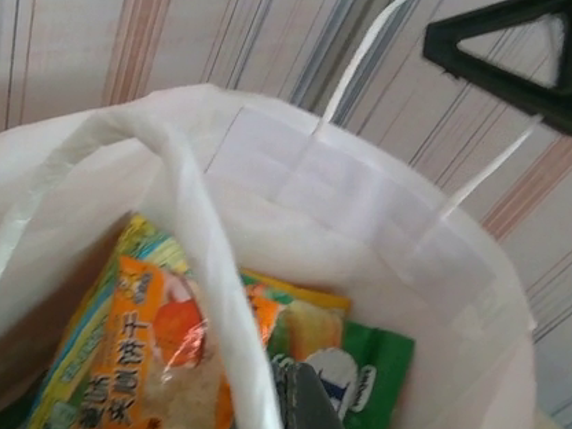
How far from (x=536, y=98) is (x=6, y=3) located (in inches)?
10.94

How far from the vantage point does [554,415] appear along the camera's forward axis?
2.066ft

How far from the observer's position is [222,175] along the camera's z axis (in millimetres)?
257

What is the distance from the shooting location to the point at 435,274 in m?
0.261

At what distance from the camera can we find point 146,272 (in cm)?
24.8

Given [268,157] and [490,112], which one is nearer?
[268,157]

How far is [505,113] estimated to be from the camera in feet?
1.808

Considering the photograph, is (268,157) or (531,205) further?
(531,205)

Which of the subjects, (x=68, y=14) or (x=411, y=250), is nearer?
(x=411, y=250)

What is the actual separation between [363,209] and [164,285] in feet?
0.333

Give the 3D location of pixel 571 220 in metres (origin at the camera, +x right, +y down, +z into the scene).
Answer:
(0.292, 0.006, 0.548)

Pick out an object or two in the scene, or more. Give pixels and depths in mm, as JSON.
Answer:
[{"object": "snacks", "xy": [147, 359], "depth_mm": 235}]

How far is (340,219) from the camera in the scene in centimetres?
26.9

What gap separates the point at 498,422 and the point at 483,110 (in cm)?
40.8

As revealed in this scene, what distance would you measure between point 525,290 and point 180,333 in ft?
1.573

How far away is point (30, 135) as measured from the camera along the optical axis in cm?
18.5

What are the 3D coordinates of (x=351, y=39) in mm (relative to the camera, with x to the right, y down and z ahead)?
(73, -197, 600)

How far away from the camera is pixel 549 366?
2.016 feet
